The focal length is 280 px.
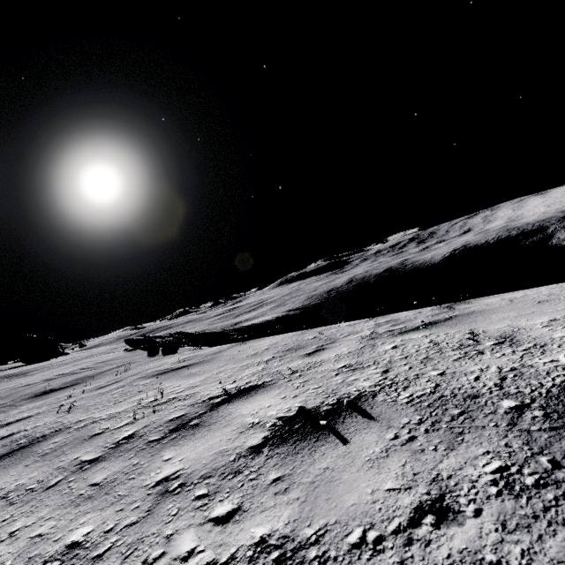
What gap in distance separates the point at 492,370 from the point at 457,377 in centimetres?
17

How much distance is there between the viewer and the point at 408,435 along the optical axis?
1.15 m

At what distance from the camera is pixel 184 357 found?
6.21 m

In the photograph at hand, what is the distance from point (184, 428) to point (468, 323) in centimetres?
274

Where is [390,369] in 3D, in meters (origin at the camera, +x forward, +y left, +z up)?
(1.97, -0.75, -0.61)

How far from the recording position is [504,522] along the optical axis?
28.0 inches

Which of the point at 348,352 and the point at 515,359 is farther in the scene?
the point at 348,352

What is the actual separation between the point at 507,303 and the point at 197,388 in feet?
12.3

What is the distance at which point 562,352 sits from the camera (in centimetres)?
148

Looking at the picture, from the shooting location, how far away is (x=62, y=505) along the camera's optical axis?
143 centimetres

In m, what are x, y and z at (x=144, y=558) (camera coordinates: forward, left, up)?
(0.94, 0.46, -0.92)

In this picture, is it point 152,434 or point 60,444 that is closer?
point 152,434

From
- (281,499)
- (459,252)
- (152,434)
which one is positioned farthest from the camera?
(459,252)

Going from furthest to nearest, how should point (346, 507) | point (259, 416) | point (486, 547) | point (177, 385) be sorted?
point (177, 385) > point (259, 416) > point (346, 507) > point (486, 547)

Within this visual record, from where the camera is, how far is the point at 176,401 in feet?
9.07

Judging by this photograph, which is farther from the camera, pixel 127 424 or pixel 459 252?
pixel 459 252

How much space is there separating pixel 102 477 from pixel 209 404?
2.71ft

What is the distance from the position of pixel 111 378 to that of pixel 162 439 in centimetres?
540

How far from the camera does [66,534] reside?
3.91 ft

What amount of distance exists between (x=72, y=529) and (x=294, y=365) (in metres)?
2.09

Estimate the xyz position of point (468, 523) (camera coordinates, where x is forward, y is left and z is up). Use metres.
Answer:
(0.74, -0.48, -0.63)

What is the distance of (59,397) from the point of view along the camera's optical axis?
5480 millimetres

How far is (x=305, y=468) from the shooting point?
1145 millimetres
